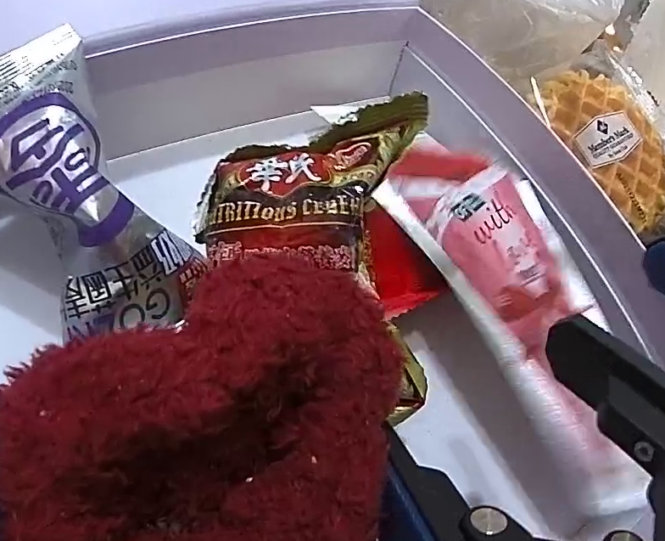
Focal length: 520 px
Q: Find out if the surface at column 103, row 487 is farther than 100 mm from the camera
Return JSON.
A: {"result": false}
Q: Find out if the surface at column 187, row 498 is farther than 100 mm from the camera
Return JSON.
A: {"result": false}
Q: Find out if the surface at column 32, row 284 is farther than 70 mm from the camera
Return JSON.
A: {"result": true}
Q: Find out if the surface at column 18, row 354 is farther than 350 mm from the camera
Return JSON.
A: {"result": false}
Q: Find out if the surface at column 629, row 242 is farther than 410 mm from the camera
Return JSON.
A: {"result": false}
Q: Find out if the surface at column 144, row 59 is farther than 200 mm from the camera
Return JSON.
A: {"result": false}
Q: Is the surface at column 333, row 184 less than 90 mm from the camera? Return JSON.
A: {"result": false}
